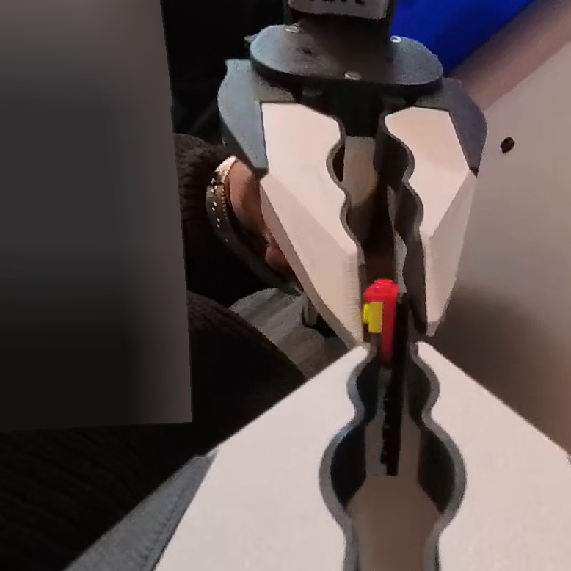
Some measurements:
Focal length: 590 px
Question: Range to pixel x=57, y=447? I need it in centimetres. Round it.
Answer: 22

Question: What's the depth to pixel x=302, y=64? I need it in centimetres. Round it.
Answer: 23

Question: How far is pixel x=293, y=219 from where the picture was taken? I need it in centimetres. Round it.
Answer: 18

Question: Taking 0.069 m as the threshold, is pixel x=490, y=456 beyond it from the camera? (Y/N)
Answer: Y

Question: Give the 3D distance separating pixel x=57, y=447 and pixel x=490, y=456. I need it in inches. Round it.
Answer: 7

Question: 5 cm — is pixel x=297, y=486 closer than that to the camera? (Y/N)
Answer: N

